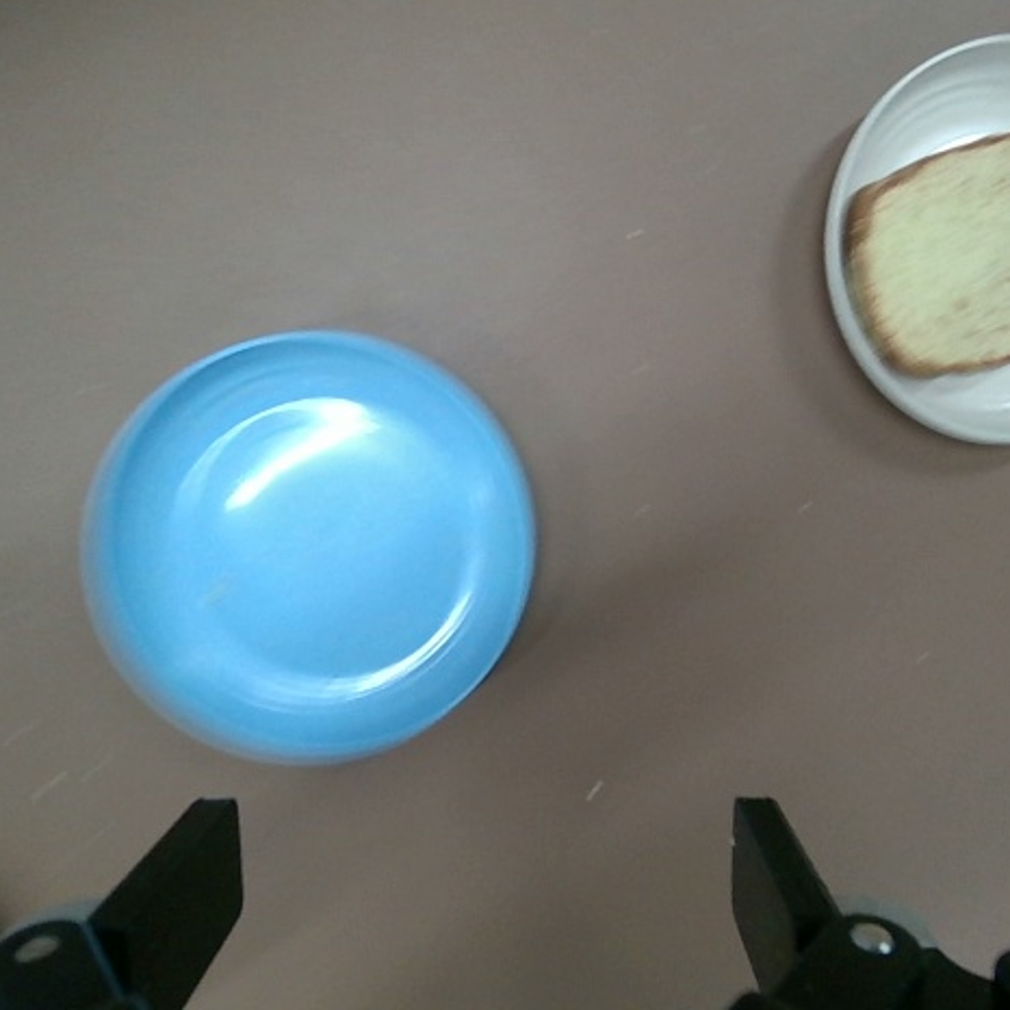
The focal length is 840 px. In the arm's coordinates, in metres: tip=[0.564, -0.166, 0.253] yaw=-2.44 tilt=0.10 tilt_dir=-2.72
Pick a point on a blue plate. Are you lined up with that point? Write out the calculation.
Blue plate: at (308, 545)
Where the gripper would land: (474, 568)
Error right in the picture ≈ -0.079 m
Error up in the picture ≈ 0.013 m
Picture right, in the arm's axes = (cos(yaw), sin(yaw)) = (cos(-2.44), sin(-2.44)) = (-0.764, -0.645)
Picture up, in the arm's axes = (-sin(yaw), cos(yaw)) = (0.645, -0.764)
Move = error right · picture right + error up · picture up = -0.079 · (-0.764, -0.645) + 0.013 · (0.645, -0.764) = (0.069, 0.041) m
Goal = tip + move = (0.564, -0.166) + (0.069, 0.041) = (0.633, -0.125) m
Distance to move = √(0.069² + 0.041²) = 0.080 m
Lined up (within 0.02 m)? 0.080 ≥ 0.02, so no
